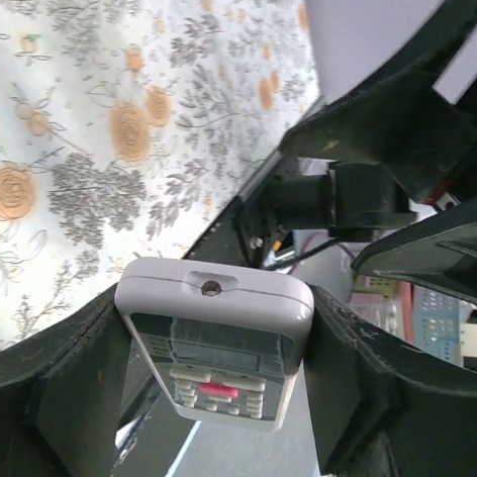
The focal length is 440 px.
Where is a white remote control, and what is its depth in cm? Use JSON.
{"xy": [218, 317], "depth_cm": 11.1}
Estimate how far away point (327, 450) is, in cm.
10.4
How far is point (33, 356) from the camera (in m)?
0.08
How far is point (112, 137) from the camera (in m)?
0.29
